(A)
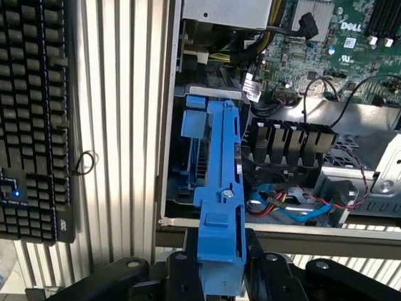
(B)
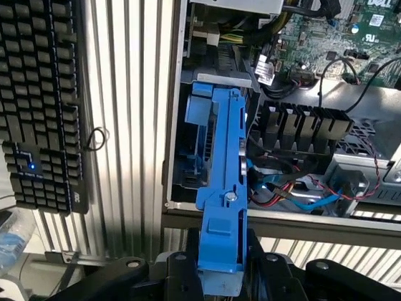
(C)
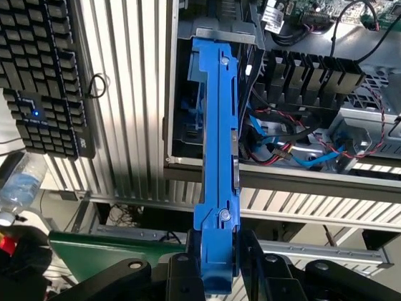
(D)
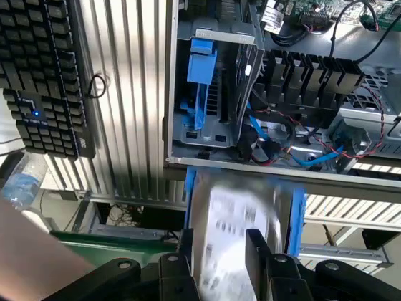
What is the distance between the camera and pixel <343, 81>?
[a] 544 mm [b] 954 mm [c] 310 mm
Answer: c
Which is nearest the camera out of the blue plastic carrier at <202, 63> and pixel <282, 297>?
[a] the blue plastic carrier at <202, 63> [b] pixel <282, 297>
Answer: b
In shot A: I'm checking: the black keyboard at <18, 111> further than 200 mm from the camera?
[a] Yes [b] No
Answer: a
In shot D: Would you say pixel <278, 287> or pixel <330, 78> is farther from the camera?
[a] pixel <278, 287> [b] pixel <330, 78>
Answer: b
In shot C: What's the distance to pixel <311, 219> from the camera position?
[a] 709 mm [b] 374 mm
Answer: a
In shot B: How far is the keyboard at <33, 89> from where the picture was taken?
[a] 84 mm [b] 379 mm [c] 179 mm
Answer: b
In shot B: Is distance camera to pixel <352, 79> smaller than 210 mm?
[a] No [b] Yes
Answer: a
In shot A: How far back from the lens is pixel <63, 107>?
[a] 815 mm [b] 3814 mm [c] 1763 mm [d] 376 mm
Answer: d
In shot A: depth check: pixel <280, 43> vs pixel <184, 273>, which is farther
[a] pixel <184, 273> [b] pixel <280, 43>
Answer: b
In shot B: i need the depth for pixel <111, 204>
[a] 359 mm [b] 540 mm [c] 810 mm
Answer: b
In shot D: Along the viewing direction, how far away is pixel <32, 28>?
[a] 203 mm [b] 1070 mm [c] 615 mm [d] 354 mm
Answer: d
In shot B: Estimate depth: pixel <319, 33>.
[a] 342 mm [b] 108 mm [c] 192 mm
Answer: a
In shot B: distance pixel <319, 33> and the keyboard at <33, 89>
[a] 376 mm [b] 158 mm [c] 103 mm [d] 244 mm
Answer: a
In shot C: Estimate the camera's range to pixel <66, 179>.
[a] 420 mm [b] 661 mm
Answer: b
